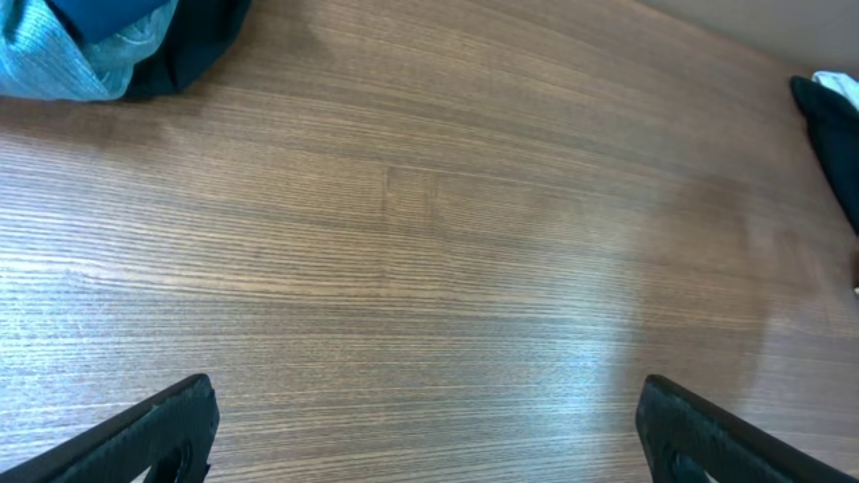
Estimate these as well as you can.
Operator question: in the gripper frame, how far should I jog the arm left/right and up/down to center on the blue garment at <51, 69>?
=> 16.4 cm left / 5.8 cm up
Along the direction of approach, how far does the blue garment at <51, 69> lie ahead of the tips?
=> 13.1 cm
